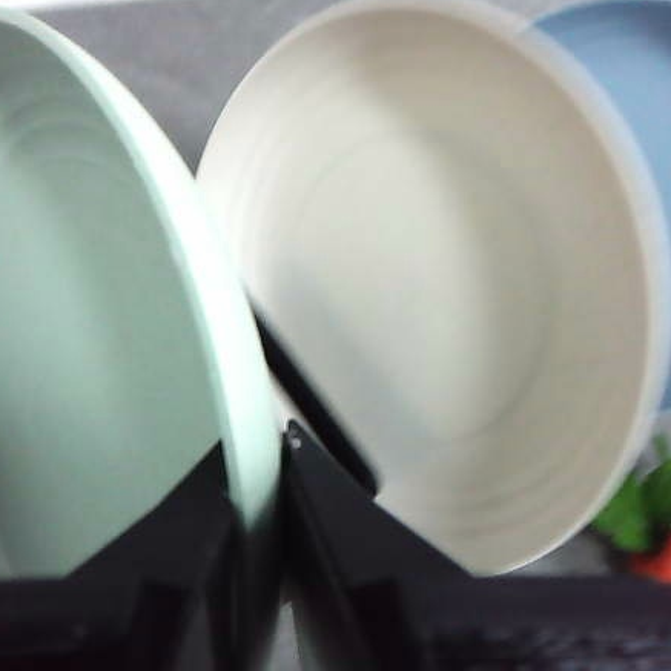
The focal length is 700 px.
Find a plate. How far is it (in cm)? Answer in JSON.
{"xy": [433, 203], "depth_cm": 25.0}
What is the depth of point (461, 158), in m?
0.237
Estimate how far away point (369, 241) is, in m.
0.277
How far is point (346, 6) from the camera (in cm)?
23.1
